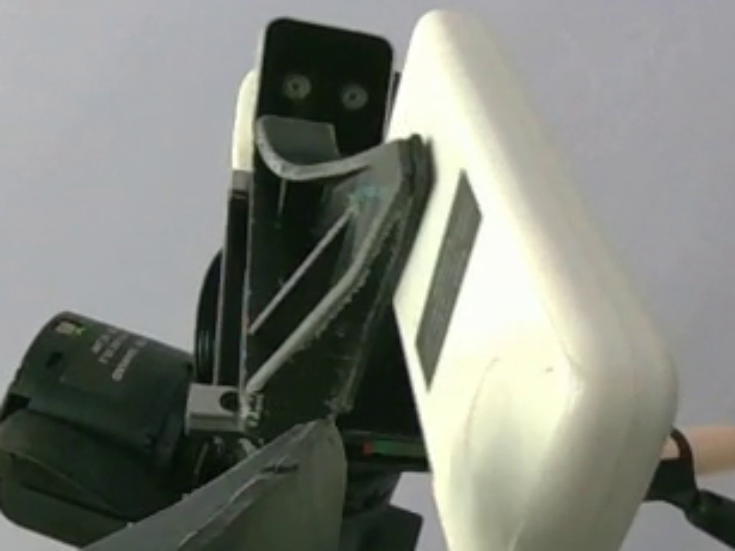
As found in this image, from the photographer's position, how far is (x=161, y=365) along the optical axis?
1.129 feet

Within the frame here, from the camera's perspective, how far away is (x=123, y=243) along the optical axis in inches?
30.44

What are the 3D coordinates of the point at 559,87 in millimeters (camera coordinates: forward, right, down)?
(781, 147, -143)

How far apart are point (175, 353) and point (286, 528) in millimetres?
232

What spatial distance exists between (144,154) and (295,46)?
1.494ft

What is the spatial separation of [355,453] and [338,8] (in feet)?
1.861

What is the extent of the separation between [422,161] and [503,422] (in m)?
0.069

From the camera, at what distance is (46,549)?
77.9 centimetres

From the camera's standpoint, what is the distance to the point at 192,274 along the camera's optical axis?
774 mm

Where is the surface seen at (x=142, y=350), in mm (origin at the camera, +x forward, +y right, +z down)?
(348, -69, 24)

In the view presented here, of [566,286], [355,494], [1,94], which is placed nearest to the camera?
[566,286]

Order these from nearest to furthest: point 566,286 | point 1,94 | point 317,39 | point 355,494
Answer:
1. point 566,286
2. point 355,494
3. point 317,39
4. point 1,94

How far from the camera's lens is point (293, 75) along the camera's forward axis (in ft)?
1.104

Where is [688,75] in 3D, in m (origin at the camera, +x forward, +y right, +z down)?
(0.784, 0.251, -0.157)

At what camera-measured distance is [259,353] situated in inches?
10.07

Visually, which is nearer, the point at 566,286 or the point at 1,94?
the point at 566,286

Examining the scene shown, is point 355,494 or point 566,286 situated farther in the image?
point 355,494

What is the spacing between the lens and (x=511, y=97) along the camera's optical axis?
0.189 m

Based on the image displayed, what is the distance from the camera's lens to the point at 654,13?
0.781 metres

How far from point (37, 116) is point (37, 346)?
458mm

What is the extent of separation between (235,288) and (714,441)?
1.305ft

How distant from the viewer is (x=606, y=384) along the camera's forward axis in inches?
4.94

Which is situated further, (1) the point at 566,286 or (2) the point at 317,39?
(2) the point at 317,39
